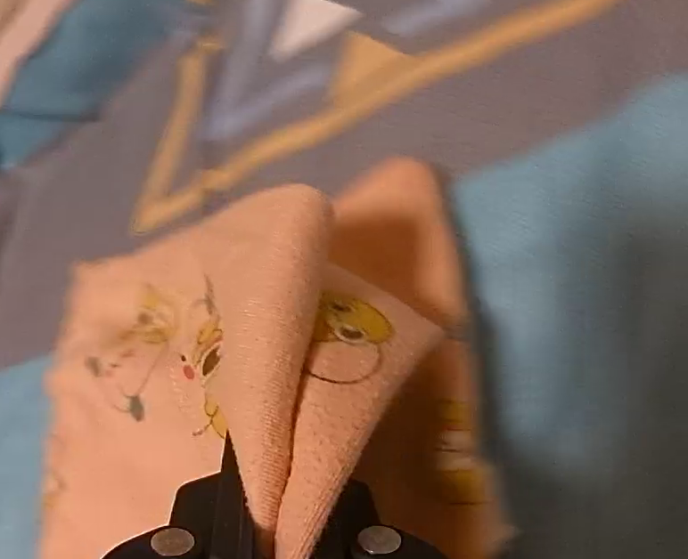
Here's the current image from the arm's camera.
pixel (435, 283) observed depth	0.146 meters
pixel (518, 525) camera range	0.119 meters
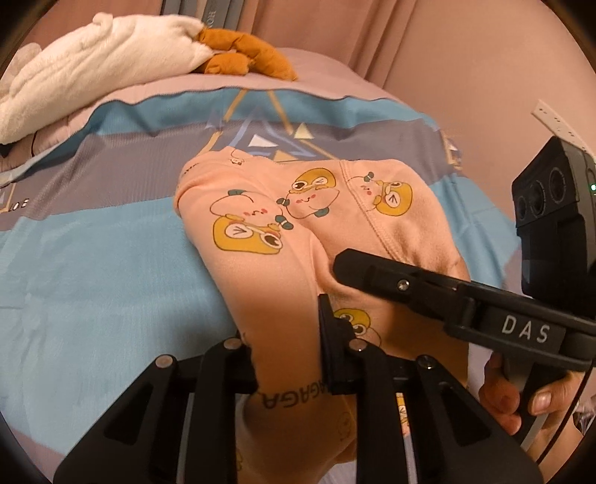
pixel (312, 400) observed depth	0.067 meters
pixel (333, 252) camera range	0.124 meters
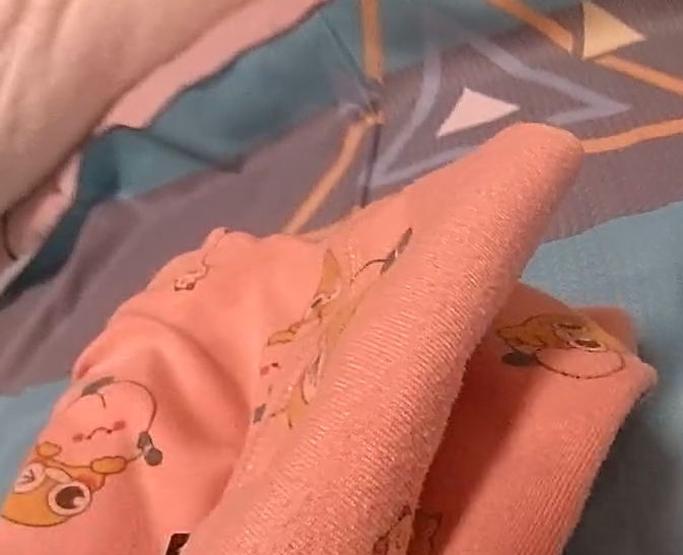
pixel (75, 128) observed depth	0.477 meters
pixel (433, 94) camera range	0.341 meters
